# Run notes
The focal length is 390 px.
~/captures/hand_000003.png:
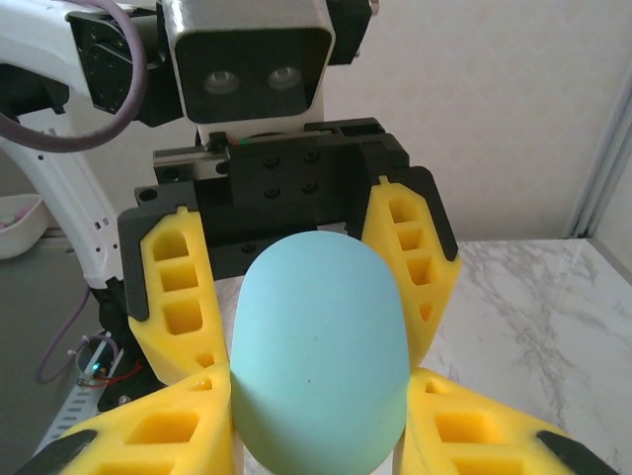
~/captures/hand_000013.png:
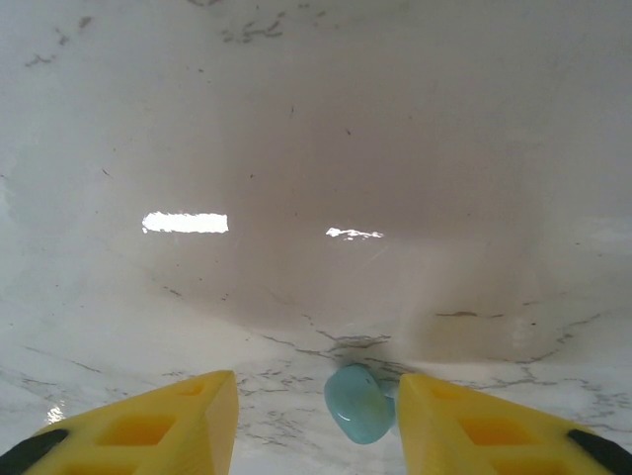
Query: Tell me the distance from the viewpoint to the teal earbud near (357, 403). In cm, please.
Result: 9.9
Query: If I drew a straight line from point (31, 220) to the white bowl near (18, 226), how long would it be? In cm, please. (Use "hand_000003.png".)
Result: 3.4
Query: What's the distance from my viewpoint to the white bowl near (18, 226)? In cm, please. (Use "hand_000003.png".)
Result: 72.7
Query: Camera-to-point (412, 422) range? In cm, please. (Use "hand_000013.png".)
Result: 8.1
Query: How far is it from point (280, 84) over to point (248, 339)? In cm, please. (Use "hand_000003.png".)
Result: 7.2
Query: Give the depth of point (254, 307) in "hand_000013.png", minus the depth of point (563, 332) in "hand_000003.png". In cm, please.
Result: -45.9
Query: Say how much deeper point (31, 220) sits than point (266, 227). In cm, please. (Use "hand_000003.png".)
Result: 59.3
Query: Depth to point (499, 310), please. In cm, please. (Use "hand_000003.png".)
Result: 59.5
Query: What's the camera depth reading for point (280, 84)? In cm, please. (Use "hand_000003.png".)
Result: 11.3
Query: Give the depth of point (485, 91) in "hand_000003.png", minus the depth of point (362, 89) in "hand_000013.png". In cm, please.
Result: 57.8
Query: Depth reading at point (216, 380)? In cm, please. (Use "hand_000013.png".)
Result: 8.3
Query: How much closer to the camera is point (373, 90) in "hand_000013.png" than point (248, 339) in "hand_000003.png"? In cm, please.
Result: 2.3
